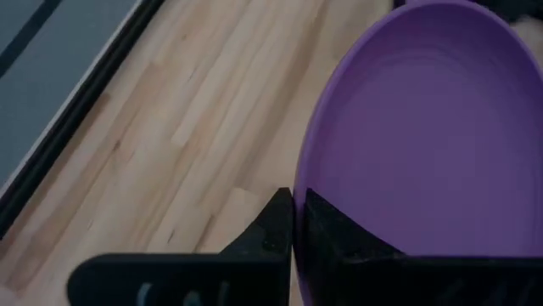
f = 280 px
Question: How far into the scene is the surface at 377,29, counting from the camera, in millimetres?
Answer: Approximately 120 mm.

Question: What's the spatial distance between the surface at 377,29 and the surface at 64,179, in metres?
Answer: That's roughly 0.448 m.

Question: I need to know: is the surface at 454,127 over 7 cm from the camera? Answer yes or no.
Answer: Yes.

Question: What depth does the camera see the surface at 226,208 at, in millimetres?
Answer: Its depth is about 401 mm.

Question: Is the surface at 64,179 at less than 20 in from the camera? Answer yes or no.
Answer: Yes.

